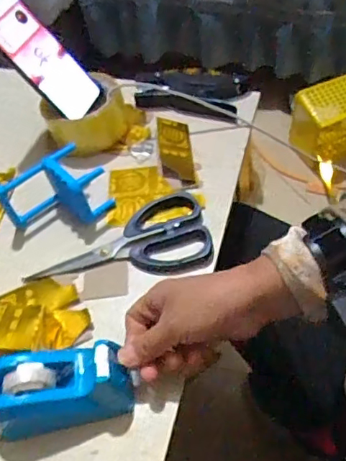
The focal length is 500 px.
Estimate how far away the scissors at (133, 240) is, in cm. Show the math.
Edges: (23, 282), (203, 223)
Physical size across the view: about 19.9 cm
Apparent size = sqrt((203 - 23)^2 + (282 - 223)^2) = 189 px
Distance = focal length * physical size / apparent size = 500 * 19.9 / 189 = 52.6 cm
